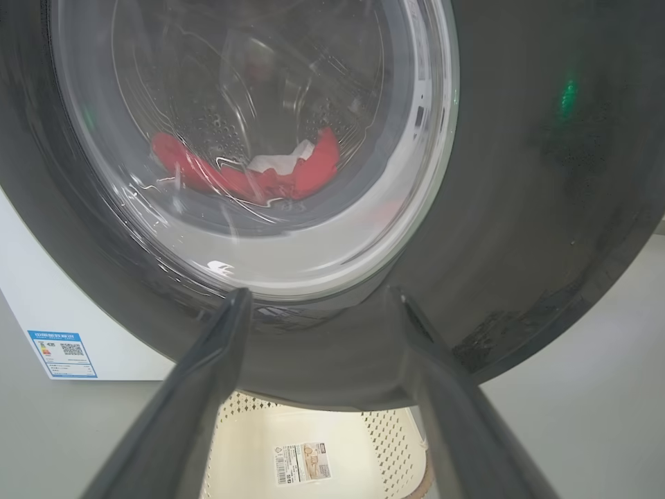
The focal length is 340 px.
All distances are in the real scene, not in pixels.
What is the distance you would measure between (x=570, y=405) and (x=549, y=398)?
40mm

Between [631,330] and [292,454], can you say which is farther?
[631,330]

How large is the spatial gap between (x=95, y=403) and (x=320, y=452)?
355 mm

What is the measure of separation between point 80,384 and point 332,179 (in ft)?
1.697

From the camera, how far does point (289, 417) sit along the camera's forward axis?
535mm

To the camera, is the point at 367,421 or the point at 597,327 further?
the point at 597,327

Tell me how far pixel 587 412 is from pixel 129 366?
2.697ft

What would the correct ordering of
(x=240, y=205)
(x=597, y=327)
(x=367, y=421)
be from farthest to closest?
(x=597, y=327)
(x=367, y=421)
(x=240, y=205)

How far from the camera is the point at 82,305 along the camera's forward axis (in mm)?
415

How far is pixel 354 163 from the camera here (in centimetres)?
39.7

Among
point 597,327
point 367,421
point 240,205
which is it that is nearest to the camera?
point 240,205

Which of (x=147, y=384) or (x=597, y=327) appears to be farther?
(x=597, y=327)

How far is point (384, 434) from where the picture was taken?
1.629 feet

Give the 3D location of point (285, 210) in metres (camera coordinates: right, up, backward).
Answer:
(-0.058, 0.048, -0.418)

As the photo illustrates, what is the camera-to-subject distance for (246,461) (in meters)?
0.475

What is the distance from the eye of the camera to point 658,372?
76.6 centimetres

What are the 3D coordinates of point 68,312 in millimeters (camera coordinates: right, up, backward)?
(-345, -83, -418)

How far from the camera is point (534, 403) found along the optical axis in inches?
25.40

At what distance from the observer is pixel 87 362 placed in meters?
0.481

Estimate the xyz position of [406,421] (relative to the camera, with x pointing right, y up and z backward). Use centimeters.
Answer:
(9.9, -23.0, -45.5)

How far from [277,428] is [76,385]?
1.085ft

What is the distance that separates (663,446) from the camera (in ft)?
2.006

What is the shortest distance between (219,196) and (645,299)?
1.230 meters
